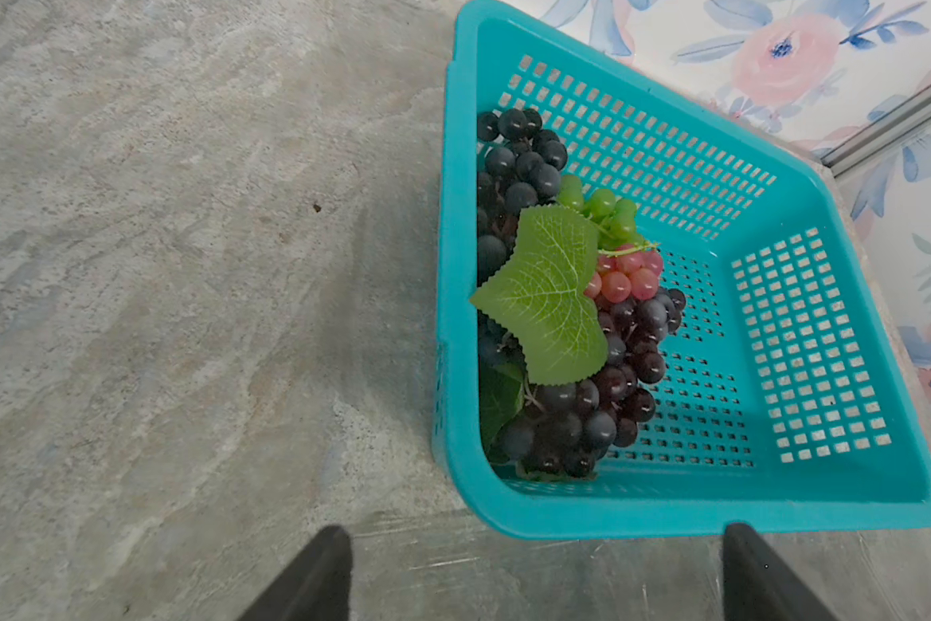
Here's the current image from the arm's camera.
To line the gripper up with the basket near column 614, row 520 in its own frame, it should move 1.1 in to the right and 3.6 in down.
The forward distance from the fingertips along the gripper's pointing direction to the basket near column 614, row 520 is 2.9 in.
